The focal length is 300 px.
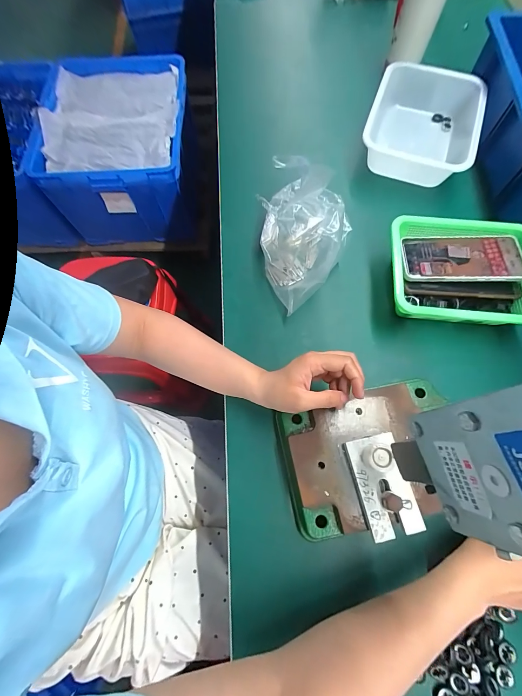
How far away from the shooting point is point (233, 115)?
1.263m

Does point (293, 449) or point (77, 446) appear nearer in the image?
point (77, 446)

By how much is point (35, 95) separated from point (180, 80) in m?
0.530

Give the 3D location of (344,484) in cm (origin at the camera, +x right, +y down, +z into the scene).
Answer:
(9.7, 15.8, 35.0)

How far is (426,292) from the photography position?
17.44 inches

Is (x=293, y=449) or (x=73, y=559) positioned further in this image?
(x=293, y=449)

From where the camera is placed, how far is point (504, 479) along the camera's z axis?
14.5 cm

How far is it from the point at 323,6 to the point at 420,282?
0.892 meters

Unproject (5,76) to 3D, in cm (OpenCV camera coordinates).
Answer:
(-96.9, -103.1, 115.0)

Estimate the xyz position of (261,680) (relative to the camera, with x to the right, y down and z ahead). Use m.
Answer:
(0.000, 0.272, 0.247)

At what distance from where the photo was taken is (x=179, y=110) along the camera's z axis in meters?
1.063

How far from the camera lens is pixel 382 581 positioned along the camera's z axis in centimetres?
35.7

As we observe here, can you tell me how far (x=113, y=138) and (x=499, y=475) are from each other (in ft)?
4.451

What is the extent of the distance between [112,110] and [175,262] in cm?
58.3

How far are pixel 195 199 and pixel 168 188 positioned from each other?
0.390m

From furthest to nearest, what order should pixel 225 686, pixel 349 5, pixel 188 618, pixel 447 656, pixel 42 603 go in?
pixel 349 5
pixel 188 618
pixel 447 656
pixel 225 686
pixel 42 603

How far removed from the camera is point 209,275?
51.16 inches

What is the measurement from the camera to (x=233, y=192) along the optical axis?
59.01 inches

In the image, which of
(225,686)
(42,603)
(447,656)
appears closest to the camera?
(42,603)

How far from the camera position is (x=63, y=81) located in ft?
3.791

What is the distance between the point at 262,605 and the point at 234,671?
0.433ft

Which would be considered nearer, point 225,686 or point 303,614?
point 225,686

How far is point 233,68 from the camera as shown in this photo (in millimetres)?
1075
